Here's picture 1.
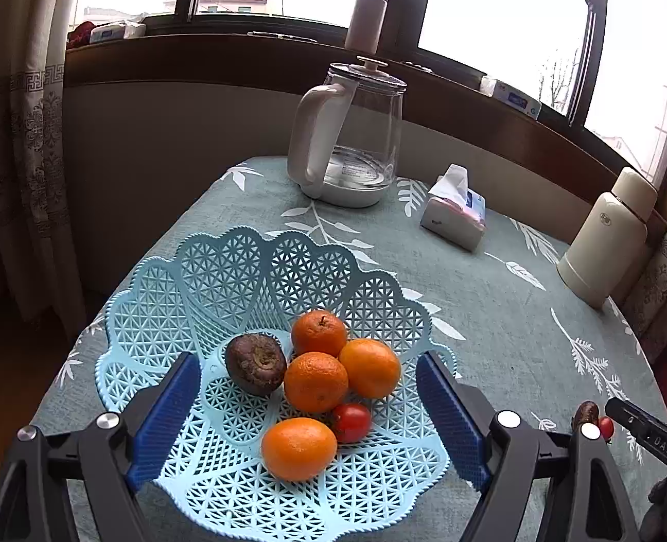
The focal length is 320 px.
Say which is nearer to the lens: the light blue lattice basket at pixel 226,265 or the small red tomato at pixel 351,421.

the small red tomato

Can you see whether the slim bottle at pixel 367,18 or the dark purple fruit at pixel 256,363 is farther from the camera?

the slim bottle

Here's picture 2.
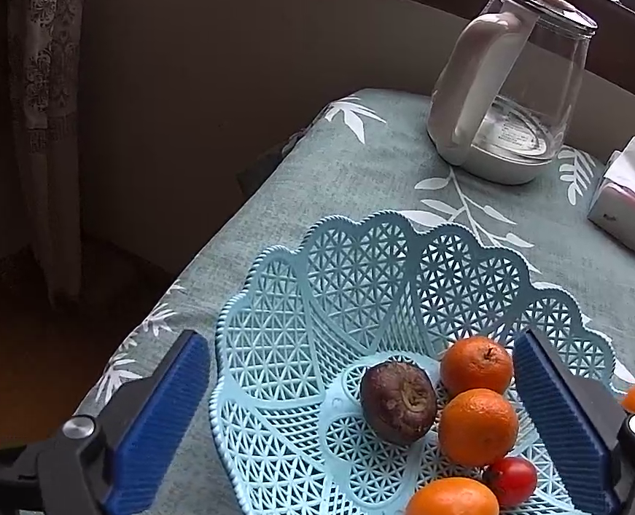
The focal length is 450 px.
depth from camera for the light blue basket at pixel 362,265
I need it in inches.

approximately 9.7 inches

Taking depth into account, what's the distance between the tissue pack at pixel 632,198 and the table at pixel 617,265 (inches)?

approximately 3.1 inches

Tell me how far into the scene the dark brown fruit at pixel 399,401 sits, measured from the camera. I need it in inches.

approximately 7.7 inches

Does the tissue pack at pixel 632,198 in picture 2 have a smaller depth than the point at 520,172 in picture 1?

yes

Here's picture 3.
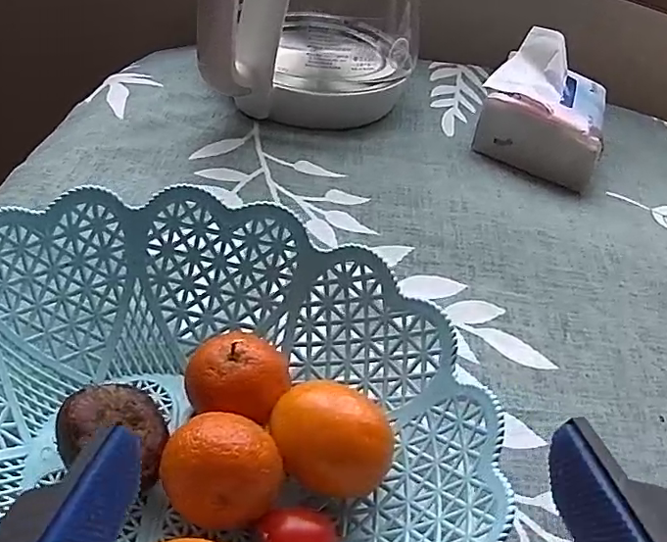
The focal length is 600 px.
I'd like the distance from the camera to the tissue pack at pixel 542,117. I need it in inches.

approximately 15.7 inches

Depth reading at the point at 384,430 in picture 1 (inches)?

approximately 7.3 inches

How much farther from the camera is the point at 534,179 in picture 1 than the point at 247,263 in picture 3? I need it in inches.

14.3 inches

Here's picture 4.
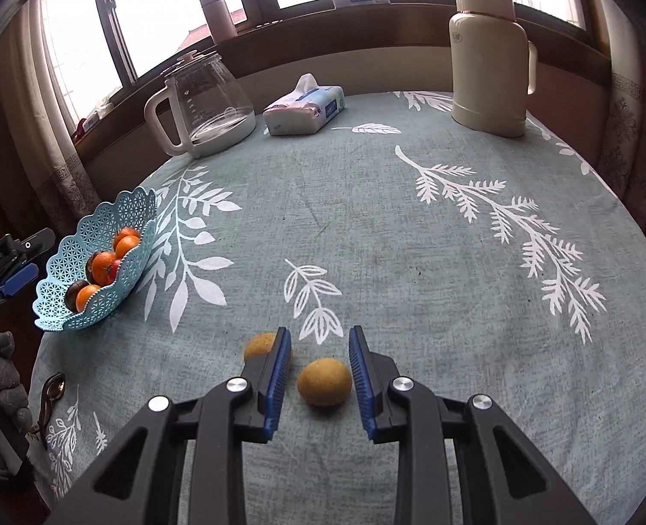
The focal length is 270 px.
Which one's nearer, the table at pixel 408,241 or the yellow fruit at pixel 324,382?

the yellow fruit

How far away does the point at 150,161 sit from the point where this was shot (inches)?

approximately 27.7 inches

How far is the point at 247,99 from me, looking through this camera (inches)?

approximately 16.7 inches

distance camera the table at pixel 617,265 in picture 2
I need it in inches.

approximately 13.9 inches

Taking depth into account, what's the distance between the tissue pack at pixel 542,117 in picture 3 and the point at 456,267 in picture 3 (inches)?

approximately 6.1 inches

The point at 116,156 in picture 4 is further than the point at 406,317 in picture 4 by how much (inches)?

approximately 20.9 inches

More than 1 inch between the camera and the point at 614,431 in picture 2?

yes

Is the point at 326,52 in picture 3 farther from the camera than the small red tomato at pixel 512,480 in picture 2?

yes

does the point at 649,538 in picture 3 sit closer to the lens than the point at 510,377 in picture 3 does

yes

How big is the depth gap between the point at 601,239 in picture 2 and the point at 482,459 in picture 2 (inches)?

approximately 8.1 inches

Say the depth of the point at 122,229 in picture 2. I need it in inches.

approximately 40.6 inches

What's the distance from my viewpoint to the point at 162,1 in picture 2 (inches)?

approximately 26.1 inches

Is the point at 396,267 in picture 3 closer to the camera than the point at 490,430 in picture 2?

no

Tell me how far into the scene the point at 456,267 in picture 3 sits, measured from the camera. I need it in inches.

approximately 12.7 inches

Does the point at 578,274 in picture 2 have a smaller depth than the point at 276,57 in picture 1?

yes

